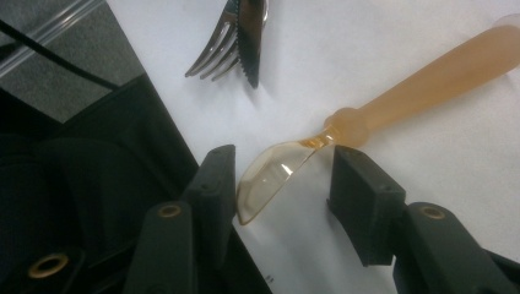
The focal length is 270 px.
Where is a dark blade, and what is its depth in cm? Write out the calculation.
Pixel: (249, 22)
Endpoints: (236, 42), (260, 44)
Apparent size = sqrt((260 - 236)^2 + (44 - 42)^2) = 24 px
Real size: about 1.1 cm
Depth = focal length * real size / apparent size = 270 * 1.1 / 24 = 12.4 cm
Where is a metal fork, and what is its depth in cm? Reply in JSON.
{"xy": [221, 42], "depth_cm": 13.3}
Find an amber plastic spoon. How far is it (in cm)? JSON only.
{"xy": [486, 56], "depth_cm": 10.0}
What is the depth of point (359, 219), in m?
0.074
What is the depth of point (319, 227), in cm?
10.8
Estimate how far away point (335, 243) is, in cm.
10.6
